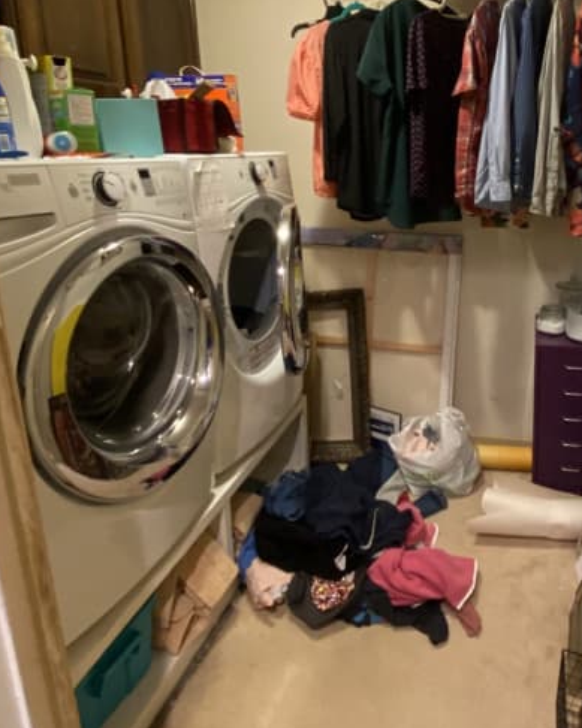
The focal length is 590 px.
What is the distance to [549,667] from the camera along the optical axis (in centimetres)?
159

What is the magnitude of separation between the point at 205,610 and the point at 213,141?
1346 mm

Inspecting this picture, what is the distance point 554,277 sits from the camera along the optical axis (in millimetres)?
2252

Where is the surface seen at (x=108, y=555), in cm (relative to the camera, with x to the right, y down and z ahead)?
(-35, 37, 131)

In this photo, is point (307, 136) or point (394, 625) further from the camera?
point (307, 136)

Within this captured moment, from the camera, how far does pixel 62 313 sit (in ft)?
3.68

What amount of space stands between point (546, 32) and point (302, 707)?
6.61 ft

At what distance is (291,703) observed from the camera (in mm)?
1620

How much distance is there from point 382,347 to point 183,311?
4.09ft

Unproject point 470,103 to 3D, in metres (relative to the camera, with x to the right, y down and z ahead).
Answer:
(0.59, -0.85, 1.76)

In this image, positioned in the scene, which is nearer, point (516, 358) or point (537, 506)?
point (537, 506)

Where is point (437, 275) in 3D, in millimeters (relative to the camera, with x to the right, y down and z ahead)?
(639, -385, 2416)

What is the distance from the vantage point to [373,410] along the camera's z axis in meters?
2.66

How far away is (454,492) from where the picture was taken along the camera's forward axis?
2.31 meters

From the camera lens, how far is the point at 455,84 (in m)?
1.80

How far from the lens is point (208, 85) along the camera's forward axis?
191cm

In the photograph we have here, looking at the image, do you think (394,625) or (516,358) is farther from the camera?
(516,358)

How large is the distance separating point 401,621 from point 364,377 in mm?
1044

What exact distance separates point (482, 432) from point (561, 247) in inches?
36.2

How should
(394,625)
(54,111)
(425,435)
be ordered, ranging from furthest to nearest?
(425,435) > (394,625) > (54,111)

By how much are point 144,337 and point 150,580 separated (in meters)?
0.57

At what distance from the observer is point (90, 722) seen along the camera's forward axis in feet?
4.83

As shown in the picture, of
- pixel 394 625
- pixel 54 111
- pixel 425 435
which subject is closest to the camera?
pixel 54 111
